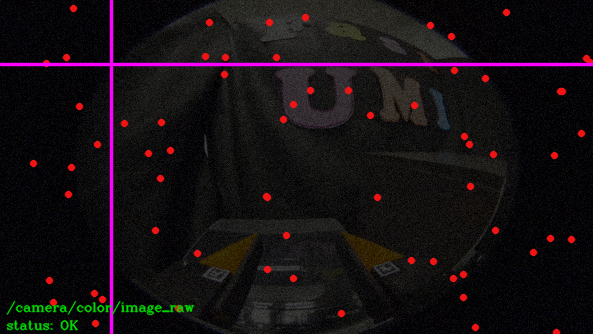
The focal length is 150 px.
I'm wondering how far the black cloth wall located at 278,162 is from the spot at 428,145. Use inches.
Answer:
Roughly 25.2 inches
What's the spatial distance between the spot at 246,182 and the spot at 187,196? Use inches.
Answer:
Roughly 8.1 inches
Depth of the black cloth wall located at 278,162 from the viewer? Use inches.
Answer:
Roughly 19.3 inches
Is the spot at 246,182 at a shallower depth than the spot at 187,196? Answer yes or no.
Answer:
No
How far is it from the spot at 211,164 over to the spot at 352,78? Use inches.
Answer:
Roughly 24.0 inches
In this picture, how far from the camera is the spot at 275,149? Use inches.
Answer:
Roughly 19.1 inches
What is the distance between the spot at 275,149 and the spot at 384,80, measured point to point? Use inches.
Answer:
Roughly 20.8 inches
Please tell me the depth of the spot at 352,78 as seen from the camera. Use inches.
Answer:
Roughly 16.9 inches
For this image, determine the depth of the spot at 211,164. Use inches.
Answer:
Roughly 17.3 inches
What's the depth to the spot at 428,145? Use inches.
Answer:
Roughly 18.7 inches
